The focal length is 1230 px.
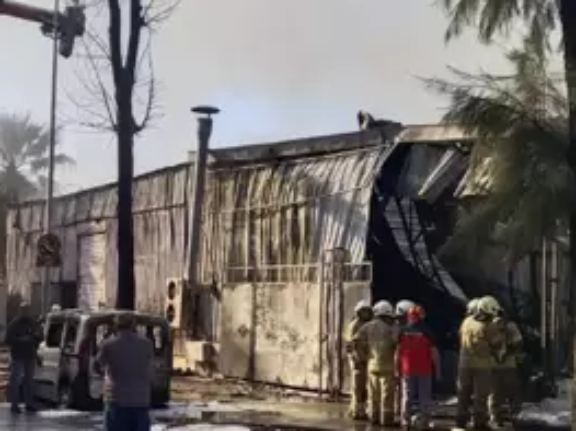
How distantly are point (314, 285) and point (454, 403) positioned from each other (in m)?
4.10

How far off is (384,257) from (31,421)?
785cm

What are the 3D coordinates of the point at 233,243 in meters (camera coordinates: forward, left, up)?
(27.57, 1.23, -0.64)

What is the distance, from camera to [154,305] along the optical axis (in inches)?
1222

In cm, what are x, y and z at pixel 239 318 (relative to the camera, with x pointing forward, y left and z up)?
(2665, 104, -222)

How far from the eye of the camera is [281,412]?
20205 millimetres

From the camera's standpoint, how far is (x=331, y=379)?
23.5m

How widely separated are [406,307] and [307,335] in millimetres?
6566

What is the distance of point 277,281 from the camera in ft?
84.6

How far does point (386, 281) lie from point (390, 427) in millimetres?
5297

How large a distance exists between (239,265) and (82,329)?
803 centimetres

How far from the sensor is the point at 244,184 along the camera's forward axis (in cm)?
2749

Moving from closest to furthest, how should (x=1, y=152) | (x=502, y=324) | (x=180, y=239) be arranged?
(x=502, y=324)
(x=180, y=239)
(x=1, y=152)

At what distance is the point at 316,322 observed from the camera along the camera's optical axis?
2399 centimetres

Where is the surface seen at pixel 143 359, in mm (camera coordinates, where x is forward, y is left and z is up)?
(11102, 1308, -1314)

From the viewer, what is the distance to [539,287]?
70.1 ft

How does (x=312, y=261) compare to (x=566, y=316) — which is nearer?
(x=566, y=316)

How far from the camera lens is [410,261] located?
23021 millimetres

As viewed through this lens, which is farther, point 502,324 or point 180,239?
point 180,239

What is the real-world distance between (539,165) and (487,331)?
16.8 ft

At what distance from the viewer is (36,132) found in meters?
78.1

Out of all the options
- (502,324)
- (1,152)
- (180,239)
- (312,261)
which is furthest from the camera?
(1,152)

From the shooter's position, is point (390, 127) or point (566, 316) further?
point (390, 127)
